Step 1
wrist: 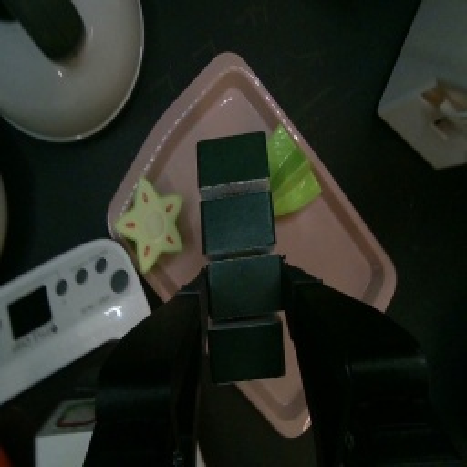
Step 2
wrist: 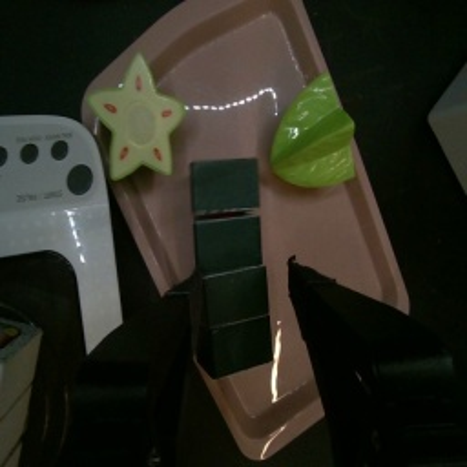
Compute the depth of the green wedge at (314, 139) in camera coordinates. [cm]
15.8
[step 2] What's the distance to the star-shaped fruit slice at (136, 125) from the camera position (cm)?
14.8
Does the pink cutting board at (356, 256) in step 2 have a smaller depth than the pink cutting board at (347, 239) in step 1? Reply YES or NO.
YES
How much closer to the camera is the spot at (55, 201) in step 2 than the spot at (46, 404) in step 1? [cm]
6.4
